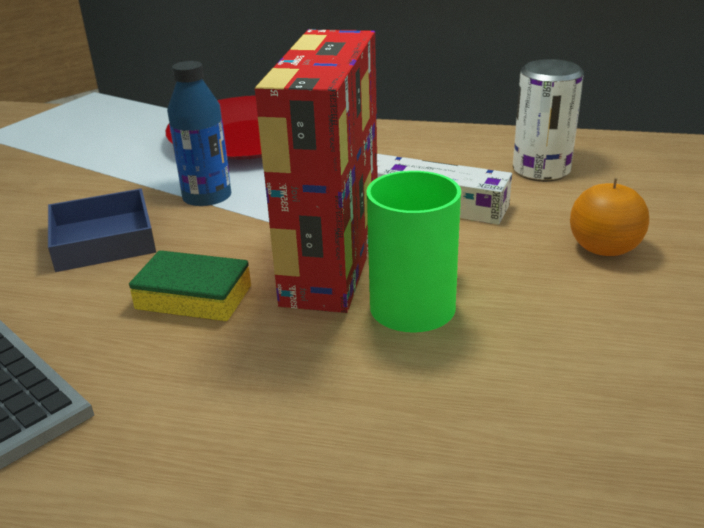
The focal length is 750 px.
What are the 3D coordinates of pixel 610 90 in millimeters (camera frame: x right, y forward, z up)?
(426, 1238, 286)

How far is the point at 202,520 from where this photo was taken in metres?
0.468

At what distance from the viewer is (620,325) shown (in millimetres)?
621

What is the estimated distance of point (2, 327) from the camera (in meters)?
0.625

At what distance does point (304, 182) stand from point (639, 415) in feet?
0.984

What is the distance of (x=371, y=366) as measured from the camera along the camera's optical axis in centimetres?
58.7

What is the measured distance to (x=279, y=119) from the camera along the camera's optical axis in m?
0.563

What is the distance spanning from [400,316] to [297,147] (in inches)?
6.32

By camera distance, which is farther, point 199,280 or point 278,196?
point 199,280

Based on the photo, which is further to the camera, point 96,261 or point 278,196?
point 96,261

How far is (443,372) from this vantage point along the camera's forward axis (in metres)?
0.578

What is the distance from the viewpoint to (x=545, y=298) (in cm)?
65.7

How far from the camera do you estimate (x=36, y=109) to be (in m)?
1.112

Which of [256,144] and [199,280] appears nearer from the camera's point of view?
[199,280]

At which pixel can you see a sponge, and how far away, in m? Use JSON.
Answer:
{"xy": [191, 285], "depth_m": 0.642}

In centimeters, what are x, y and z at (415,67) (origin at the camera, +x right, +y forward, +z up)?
(10.9, 129.0, 33.7)

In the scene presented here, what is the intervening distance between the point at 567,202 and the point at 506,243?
0.115 metres

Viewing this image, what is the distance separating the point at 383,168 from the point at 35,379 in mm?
408

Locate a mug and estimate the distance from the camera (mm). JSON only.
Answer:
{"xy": [413, 249], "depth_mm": 580}
